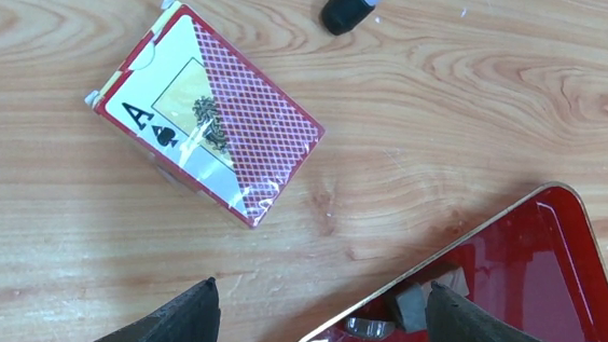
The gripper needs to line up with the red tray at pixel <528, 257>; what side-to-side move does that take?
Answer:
Just about 139 mm to the right.
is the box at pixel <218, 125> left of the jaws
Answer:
yes
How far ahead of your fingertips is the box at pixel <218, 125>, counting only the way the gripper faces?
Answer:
The box at pixel <218, 125>: 100 mm.
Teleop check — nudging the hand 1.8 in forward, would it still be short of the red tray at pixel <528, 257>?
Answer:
yes
